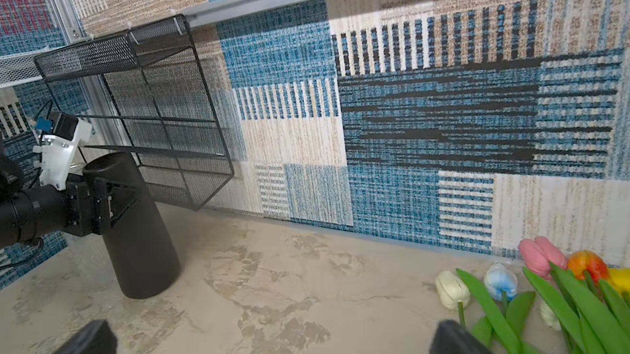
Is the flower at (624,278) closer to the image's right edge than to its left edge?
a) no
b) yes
b

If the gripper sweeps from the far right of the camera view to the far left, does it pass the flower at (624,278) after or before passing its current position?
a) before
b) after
a

